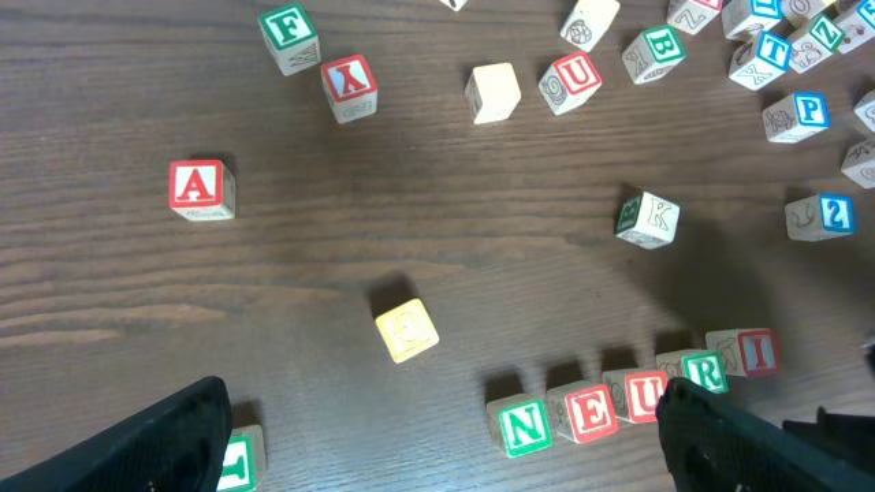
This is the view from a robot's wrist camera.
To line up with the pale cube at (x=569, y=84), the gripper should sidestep right.
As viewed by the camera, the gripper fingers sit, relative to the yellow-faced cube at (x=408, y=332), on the right.
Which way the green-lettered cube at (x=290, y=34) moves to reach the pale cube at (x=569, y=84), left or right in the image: right.
